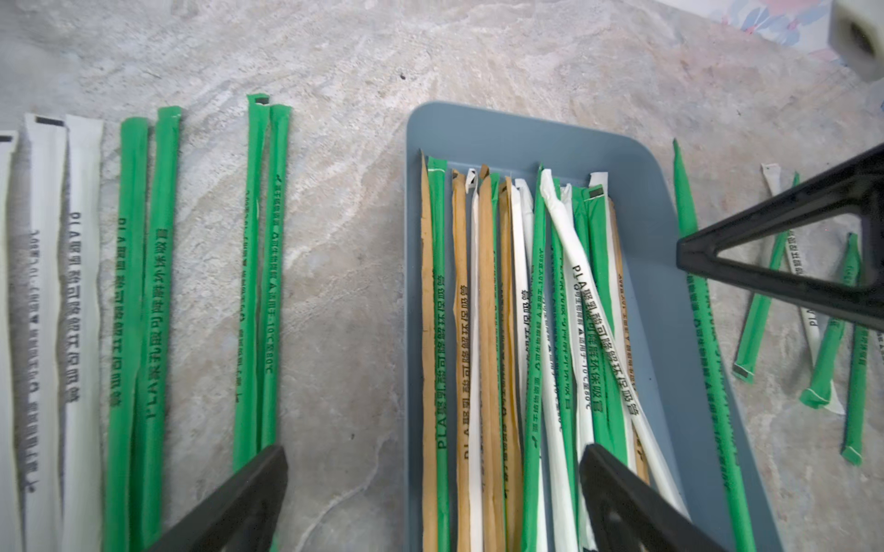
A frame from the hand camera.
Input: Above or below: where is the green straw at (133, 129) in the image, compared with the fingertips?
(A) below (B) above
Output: B
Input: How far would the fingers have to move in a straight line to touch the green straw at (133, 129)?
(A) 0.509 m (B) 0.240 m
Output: B
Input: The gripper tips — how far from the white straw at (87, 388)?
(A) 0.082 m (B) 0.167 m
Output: B
